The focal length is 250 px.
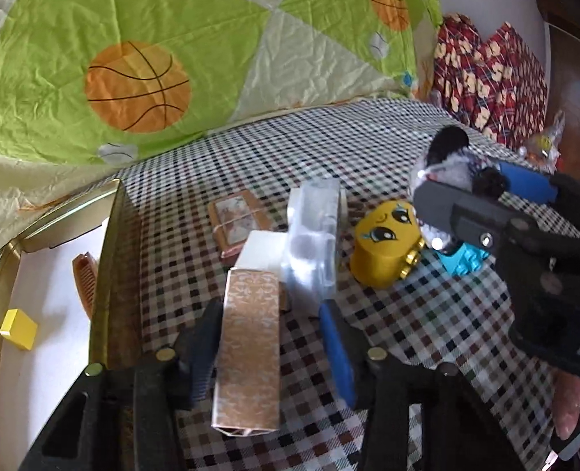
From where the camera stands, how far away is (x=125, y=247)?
0.167 meters

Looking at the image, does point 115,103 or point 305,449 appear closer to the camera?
point 305,449

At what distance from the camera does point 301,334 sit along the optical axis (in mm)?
139

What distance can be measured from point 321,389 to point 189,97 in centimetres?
39.2

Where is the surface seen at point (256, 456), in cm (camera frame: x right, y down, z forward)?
(-1.4, 10.8, 8.6)

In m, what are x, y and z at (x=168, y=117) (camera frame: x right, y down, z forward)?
(-0.179, -0.181, 0.317)

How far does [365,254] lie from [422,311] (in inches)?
2.19

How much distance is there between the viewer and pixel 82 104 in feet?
0.740

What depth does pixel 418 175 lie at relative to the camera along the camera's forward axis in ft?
0.347

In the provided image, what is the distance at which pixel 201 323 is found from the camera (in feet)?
0.307

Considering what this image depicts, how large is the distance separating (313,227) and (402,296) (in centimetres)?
7.9

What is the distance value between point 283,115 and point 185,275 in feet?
1.196

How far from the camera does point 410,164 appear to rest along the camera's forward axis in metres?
0.277

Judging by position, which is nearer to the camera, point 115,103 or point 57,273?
point 57,273

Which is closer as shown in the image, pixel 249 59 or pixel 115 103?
pixel 115 103

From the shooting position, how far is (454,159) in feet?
0.343

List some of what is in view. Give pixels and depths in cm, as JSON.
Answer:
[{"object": "patterned carton", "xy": [252, 344], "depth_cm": 9.4}, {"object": "gold tin", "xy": [108, 274], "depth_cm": 12.4}]

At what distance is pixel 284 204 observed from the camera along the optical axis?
23.4 centimetres
